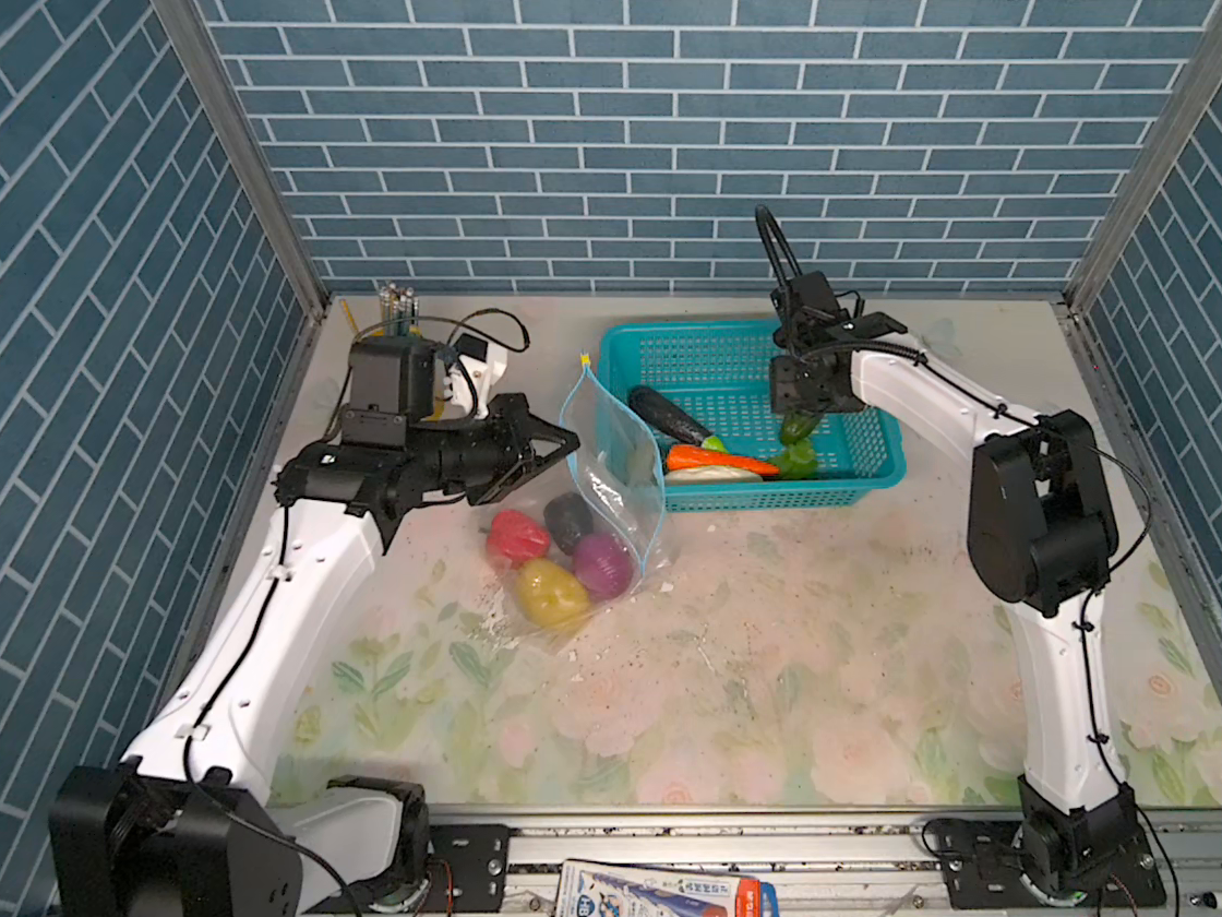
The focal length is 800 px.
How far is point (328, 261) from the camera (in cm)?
122.7
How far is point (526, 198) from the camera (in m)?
1.129
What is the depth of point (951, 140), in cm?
106.2
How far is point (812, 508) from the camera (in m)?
0.986
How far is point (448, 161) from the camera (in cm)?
108.7
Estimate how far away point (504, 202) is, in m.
1.137
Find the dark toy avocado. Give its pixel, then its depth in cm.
(566, 517), 93.4 cm
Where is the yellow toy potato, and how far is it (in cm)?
(547, 590), 87.7 cm
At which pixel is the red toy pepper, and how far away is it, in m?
(513, 537), 0.924 m
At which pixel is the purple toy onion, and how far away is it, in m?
(604, 569), 0.868 m
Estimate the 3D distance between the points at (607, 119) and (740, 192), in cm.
21.6
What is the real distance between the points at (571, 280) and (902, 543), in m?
0.626
